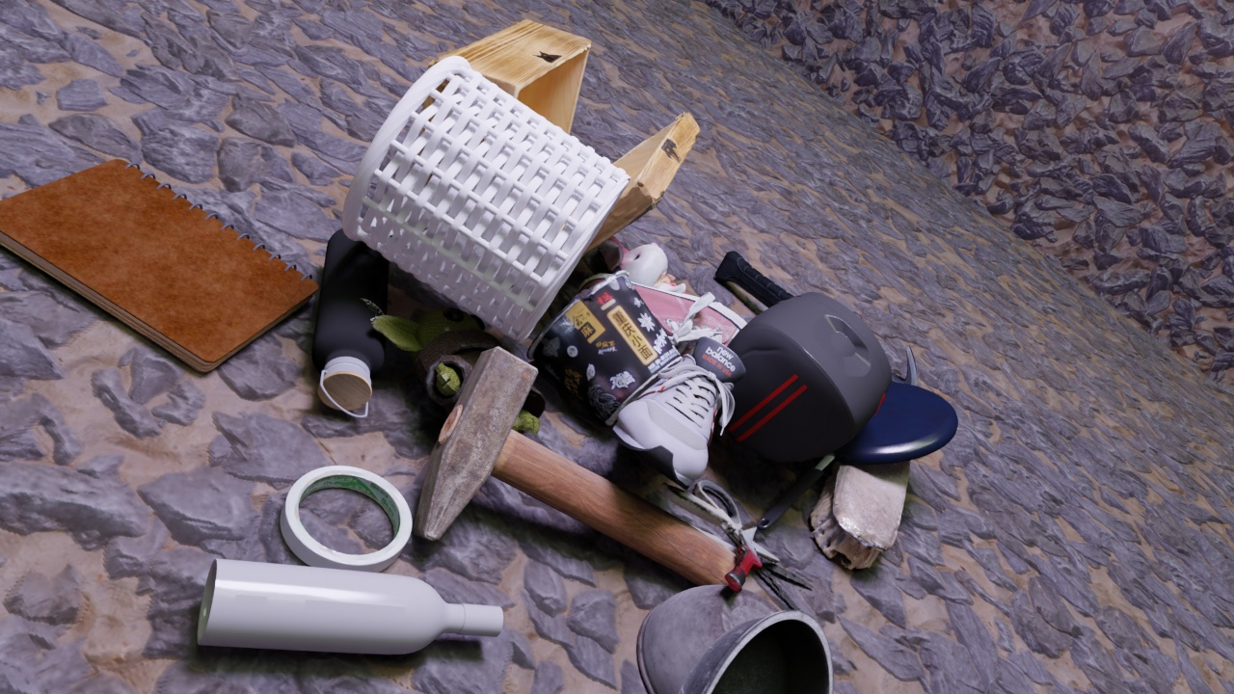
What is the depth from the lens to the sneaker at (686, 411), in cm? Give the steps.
Edges: (727, 346), (649, 458)
True size across the line of sight ≈ 12.7 cm
Apparent size = √((727 - 649)² + (458 - 346)²) = 136 px
Focal length ≈ 880 px
Distance = focal length · true size / apparent size = 880 · 12.7 / 136 = 82.2 cm
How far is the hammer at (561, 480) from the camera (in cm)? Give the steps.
Edges: (416, 506), (735, 560)
True size across the line of sight ≈ 27.4 cm
Apparent size = √((735 - 416)² + (560 - 506)²) = 324 px
Distance = focal length · true size / apparent size = 880 · 27.4 / 324 = 74.4 cm
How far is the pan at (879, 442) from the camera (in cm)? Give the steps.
Edges: (906, 383), (759, 531)
True size across the line of sight ≈ 23.8 cm
Apparent size = √((906 - 759)² + (531 - 383)²) = 209 px
Distance = focal length · true size / apparent size = 880 · 23.8 / 209 = 100.2 cm
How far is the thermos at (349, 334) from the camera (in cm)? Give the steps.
Edges: (361, 242), (341, 412)
True size across the line of sight ≈ 15.5 cm
Apparent size = √((361 - 341)² + (412 - 242)²) = 171 px
Distance = focal length · true size / apparent size = 880 · 15.5 / 171 = 79.8 cm
